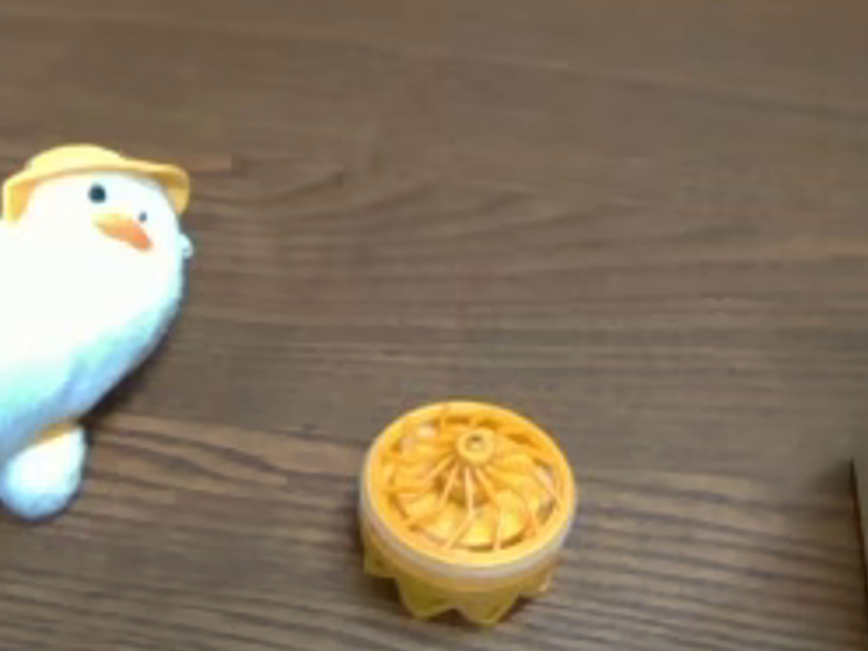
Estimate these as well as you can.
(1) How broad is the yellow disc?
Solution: 5.0 centimetres
